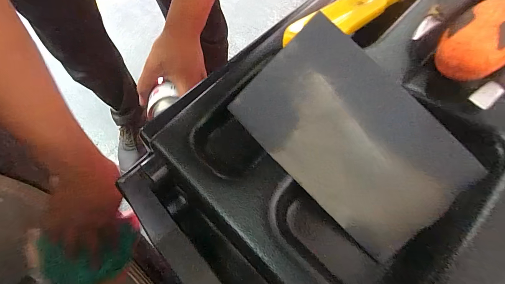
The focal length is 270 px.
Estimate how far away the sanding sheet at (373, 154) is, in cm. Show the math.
Opposite edges: (274, 56), (438, 219)
Real span ≈ 11.4 cm
Span in pixels = sqrt((438 - 274)^2 + (219 - 56)^2) = 231 px
Distance = focal length * real span / span in pixels = 270 * 11.4 / 231 = 13.3 cm
